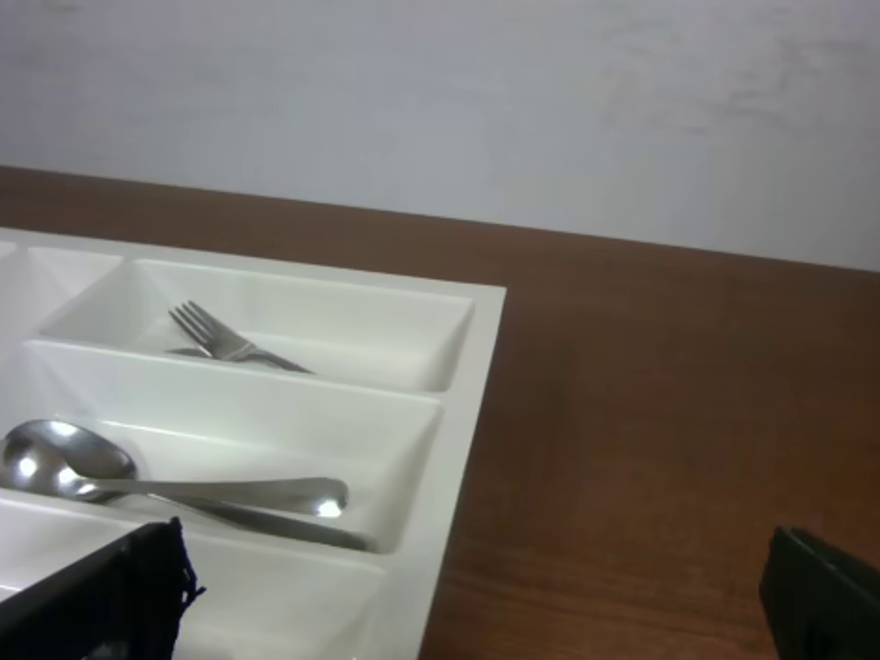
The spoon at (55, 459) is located 30 centimeters from the end effector's fingertips.
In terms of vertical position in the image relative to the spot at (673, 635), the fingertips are further up.
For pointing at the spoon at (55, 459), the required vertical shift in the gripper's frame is down.
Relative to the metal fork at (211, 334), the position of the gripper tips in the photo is lower.
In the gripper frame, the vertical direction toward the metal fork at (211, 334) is down.
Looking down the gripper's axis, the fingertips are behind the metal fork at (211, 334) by 32 centimeters.
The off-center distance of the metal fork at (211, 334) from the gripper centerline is 19 centimeters to the left.
